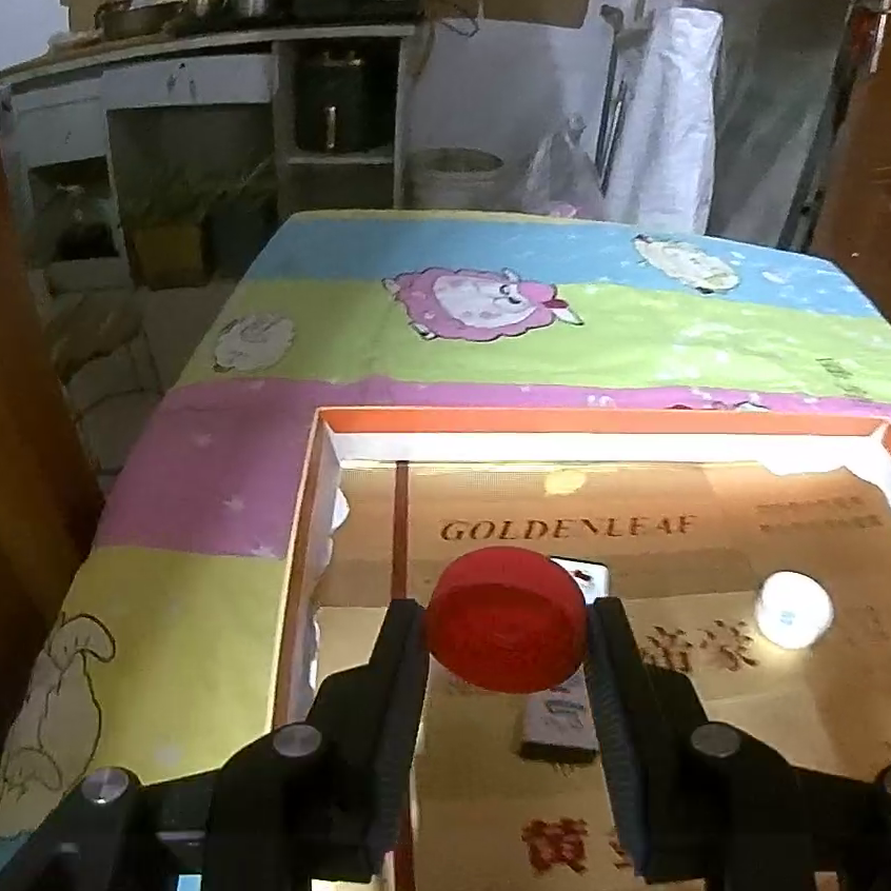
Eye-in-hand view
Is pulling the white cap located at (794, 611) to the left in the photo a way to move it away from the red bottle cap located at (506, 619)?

No.

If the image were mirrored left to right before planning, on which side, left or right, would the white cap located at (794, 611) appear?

Left.

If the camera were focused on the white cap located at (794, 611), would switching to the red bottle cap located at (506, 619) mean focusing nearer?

Yes.

